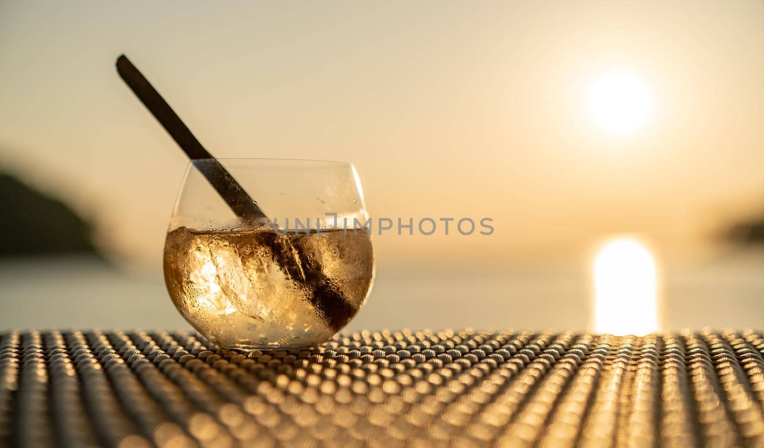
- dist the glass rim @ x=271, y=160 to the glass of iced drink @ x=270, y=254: 4.4 cm
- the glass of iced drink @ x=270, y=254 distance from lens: 46.3 cm
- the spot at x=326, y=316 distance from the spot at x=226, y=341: 4.7 cm
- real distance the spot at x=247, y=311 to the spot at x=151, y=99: 10.9 cm
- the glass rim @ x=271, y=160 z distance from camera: 47.7 cm
